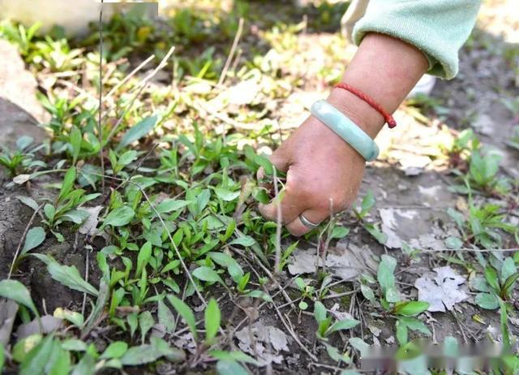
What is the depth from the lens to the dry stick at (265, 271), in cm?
52.6
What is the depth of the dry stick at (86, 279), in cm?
48.6
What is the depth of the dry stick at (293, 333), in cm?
48.9
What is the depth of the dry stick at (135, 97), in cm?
61.7
